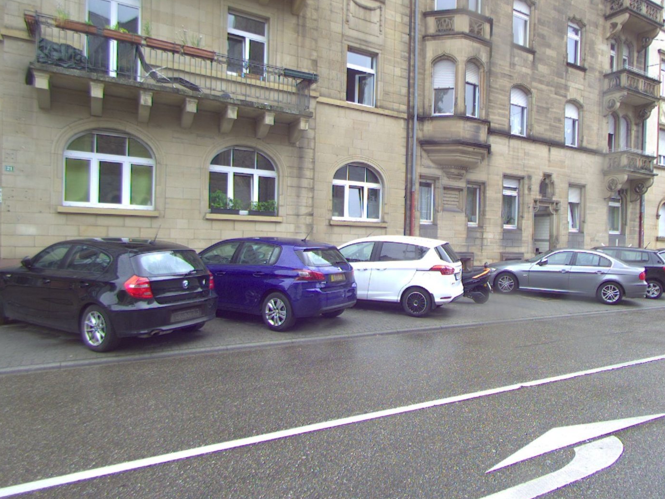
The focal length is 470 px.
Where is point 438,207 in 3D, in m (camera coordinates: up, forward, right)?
(1.53, 17.39, 4.01)

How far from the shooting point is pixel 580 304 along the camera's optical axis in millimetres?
11407

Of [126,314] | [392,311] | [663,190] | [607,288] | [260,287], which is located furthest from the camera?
[663,190]

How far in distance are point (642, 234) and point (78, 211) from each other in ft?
82.6

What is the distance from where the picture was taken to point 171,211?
12.7 meters

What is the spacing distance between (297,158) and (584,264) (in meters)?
8.72

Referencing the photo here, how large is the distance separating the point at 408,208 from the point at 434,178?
1762 mm

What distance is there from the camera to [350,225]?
613 inches

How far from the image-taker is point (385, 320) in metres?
8.88

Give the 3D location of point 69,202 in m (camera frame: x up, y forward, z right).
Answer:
(1.10, 11.95, -6.26)

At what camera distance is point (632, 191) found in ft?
73.6

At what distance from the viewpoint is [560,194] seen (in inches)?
802

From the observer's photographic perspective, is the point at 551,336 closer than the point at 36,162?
No

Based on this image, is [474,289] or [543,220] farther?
[543,220]

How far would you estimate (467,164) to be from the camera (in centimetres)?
1770

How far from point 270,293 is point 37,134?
7.32 m

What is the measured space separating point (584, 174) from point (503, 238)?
607cm

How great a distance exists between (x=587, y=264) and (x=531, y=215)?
9356mm

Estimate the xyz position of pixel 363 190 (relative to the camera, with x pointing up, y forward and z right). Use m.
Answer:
(1.94, 16.01, 1.06)

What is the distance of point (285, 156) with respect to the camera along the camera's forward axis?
14.1 meters

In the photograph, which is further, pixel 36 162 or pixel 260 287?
pixel 36 162

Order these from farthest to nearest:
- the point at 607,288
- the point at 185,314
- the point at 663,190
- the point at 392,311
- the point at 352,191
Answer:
the point at 663,190 > the point at 352,191 > the point at 607,288 > the point at 392,311 > the point at 185,314

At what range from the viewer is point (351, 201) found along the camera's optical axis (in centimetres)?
1589
